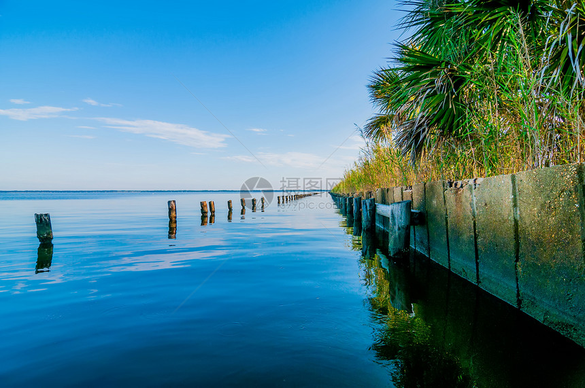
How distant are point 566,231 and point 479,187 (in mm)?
1260

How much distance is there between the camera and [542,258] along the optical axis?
2283mm

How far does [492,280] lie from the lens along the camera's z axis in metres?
3.06

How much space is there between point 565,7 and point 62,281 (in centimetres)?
718

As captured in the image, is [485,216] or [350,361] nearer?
[350,361]

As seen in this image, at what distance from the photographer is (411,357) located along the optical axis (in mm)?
1950

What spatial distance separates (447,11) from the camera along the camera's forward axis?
4.58 metres

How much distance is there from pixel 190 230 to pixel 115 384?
8.05m

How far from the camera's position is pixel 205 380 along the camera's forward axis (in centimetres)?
174

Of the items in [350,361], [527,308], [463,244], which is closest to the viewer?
[350,361]

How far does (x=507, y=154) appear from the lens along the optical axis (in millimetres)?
3639

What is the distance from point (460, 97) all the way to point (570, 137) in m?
2.23

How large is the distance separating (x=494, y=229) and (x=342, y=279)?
5.92 feet

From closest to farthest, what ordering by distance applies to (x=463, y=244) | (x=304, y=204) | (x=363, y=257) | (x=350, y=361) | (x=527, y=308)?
1. (x=350, y=361)
2. (x=527, y=308)
3. (x=463, y=244)
4. (x=363, y=257)
5. (x=304, y=204)

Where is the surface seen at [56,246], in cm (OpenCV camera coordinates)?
(-511, 114, 654)

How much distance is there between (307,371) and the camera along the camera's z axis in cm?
183

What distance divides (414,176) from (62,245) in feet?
26.9

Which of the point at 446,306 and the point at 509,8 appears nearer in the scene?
the point at 446,306

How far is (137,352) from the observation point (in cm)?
206

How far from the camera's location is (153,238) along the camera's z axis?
303 inches

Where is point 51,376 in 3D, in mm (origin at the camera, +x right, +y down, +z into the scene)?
(-1451, 1097, 1813)

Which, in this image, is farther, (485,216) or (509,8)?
(509,8)

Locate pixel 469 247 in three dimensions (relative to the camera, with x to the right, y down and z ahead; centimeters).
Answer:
(206, 62, 351)
